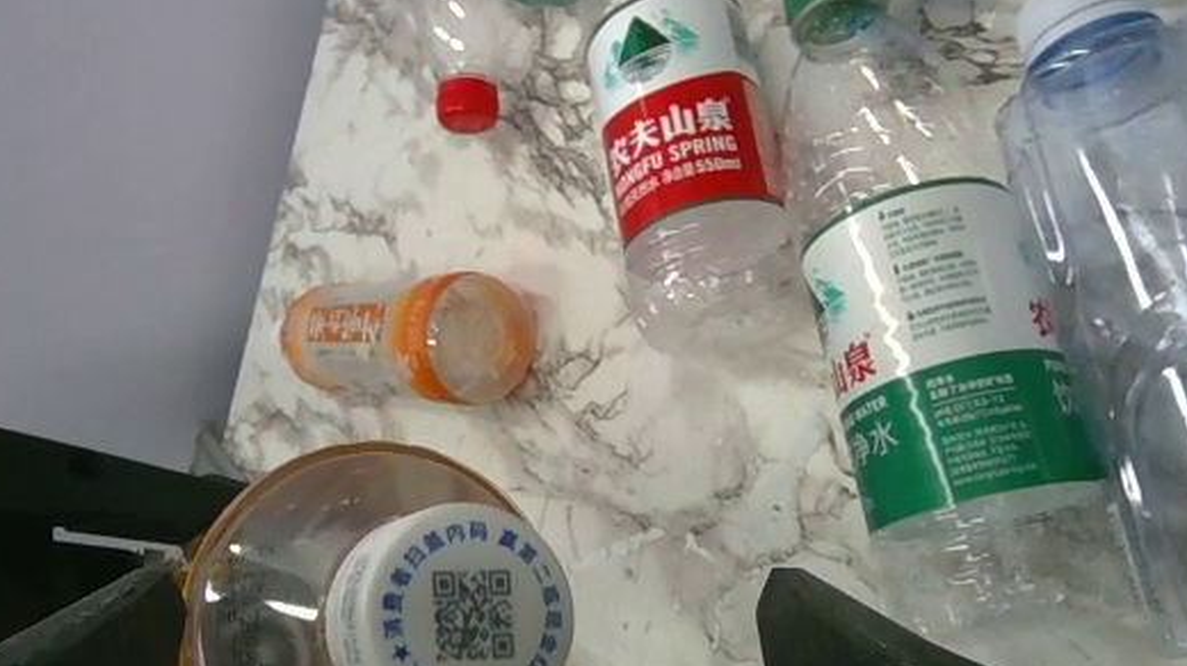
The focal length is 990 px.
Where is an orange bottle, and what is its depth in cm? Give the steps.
Location: (432, 340)
Edge pixels: (408, 283), (408, 393)
Span in the image = 393 − 283 = 110 px
True span ≈ 5.4 cm
Distance from the camera = focal length × true span ÷ span in the image = 990 × 5.4 ÷ 110 = 48.6 cm
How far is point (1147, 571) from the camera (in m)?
0.250
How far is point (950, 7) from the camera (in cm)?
33.3
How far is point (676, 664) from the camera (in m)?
0.415
